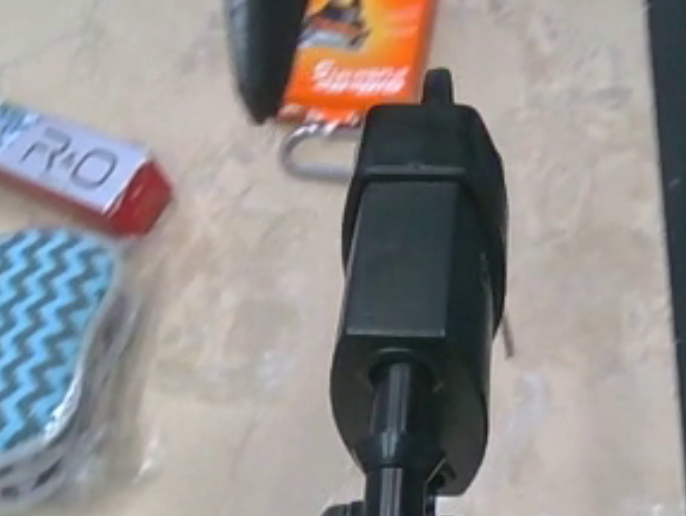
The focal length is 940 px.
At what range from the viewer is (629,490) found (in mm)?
450

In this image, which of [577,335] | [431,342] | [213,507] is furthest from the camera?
[577,335]

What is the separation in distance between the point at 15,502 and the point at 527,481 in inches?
10.43

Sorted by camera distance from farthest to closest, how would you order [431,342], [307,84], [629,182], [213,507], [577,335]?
[307,84] → [629,182] → [577,335] → [213,507] → [431,342]

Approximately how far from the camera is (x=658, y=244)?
547mm

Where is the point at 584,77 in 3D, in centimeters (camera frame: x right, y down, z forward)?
(16.6, -12.3, 64.6)

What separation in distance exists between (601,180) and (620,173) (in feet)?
0.046

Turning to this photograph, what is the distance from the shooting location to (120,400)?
1.750 feet

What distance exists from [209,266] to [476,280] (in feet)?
1.483

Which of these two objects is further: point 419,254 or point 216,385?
point 216,385

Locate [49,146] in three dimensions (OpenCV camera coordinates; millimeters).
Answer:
(-181, -67, 614)

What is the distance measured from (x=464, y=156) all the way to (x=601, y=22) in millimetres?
570

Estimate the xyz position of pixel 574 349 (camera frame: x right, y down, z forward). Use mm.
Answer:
(129, 51, 509)

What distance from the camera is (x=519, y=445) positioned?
47.6 centimetres

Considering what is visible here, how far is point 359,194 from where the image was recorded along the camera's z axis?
15.8cm

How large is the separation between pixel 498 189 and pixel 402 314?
38mm

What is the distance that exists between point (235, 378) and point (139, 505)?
3.45 inches

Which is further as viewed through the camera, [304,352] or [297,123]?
[297,123]

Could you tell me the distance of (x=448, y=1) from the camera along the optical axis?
0.718 meters

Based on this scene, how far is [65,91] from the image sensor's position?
28.17 inches

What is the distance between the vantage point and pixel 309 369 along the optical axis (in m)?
0.528

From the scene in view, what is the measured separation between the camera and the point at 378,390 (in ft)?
0.451
